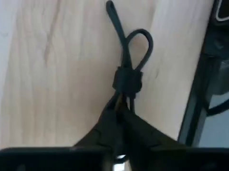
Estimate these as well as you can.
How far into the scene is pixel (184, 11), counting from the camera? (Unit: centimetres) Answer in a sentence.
The estimated depth of pixel (184, 11) from the camera is 11.7 centimetres.
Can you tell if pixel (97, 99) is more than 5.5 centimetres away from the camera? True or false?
true
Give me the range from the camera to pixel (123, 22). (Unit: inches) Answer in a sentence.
In camera coordinates, pixel (123, 22) has a depth of 4.2 inches.
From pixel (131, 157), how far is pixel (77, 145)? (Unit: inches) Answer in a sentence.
The distance from pixel (131, 157) to pixel (77, 145) is 1.4 inches.
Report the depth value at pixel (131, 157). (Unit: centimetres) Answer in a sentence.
The distance from the camera to pixel (131, 157) is 8.3 centimetres.
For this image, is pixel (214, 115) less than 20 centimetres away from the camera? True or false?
true
